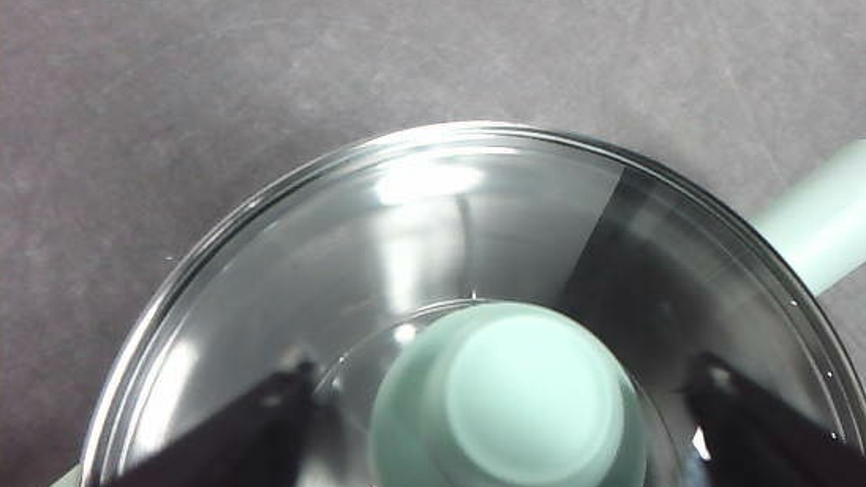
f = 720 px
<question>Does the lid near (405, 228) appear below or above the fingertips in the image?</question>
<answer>above</answer>
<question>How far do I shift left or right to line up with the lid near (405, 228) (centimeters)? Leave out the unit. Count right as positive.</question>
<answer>-2.5</answer>
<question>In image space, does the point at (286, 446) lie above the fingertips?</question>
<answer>no</answer>
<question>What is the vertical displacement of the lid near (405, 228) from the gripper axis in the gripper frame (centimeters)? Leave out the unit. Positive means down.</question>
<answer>-0.3</answer>
